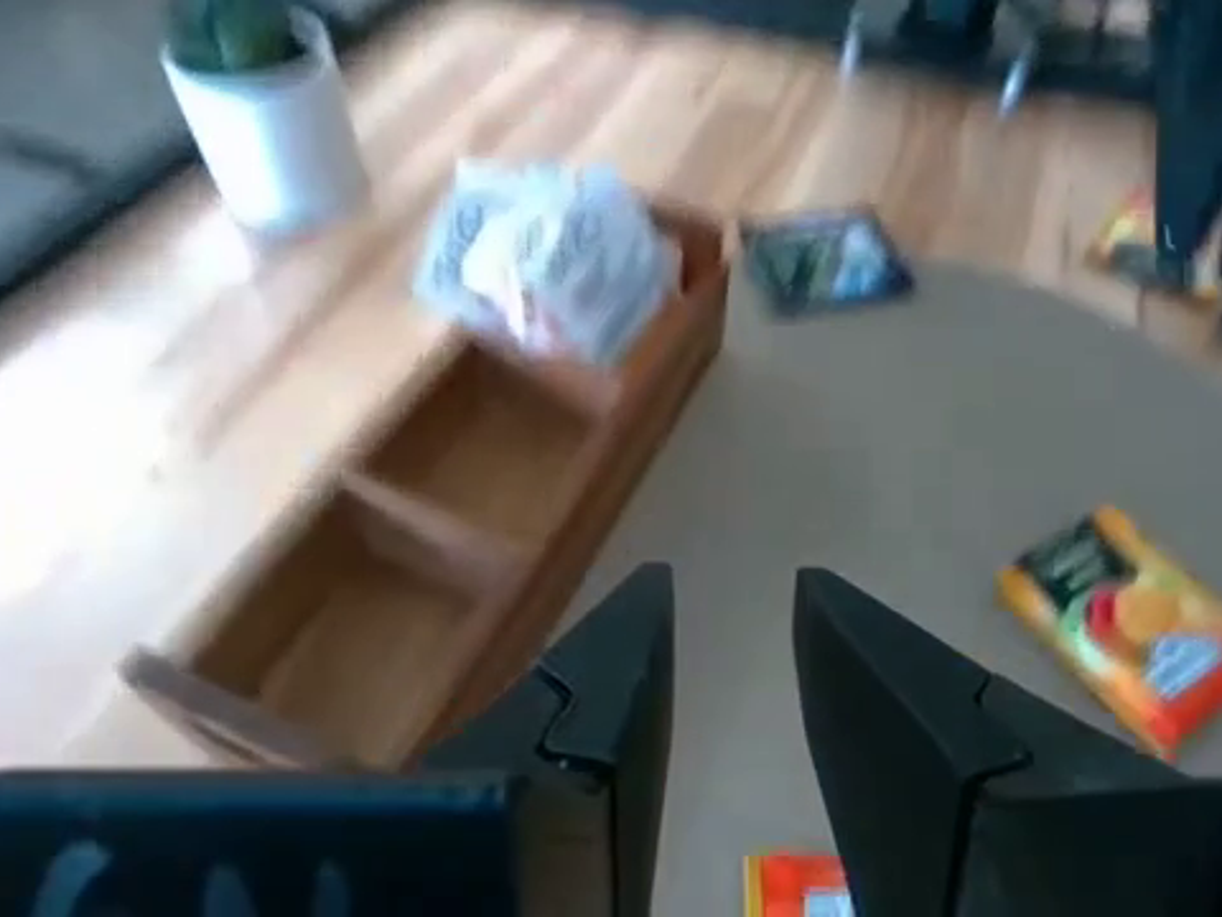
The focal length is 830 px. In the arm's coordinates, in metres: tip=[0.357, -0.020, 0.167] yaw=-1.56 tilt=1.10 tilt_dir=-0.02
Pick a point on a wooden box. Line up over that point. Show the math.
Wooden box: pixel (370, 632)
Spot straight below the gripper: below the image
Offset right in the image ≈ -0.103 m
Offset up in the image ≈ 0.087 m
Image right, in the arm's axes = (cos(yaw), sin(yaw)) = (cos(-1.56), sin(-1.56)) = (0.011, -1.000)
Image up, in the arm's axes = (-sin(yaw), cos(yaw)) = (1.000, 0.011)
Move = offset right × image right + offset up × image up = -0.103 × (0.011, -1.000) + 0.087 × (1.000, 0.011) = (0.086, 0.104) m
Goal = tip + move = (0.357, -0.020) + (0.086, 0.104) = (0.443, 0.084) m
Distance to move = √(0.086² + 0.104²) = 0.135 m
Lined up already (within 0.02 m)? 0.135 ≥ 0.02, so no
